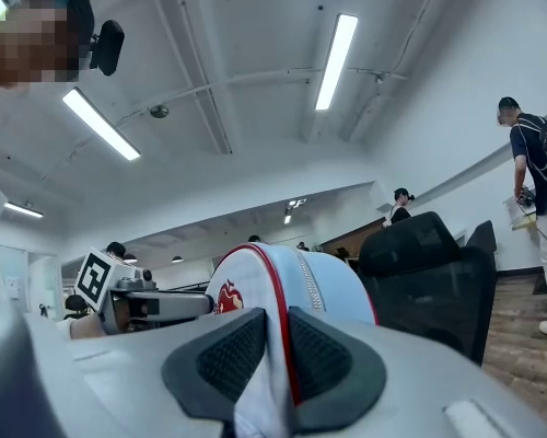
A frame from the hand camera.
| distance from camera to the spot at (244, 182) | 3.05 m. |
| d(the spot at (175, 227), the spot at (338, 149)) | 3.63 m. |
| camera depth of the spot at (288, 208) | 5.62 m. |
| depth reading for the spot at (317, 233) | 5.97 m. |
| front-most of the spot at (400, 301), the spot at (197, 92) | The spot at (400, 301). |
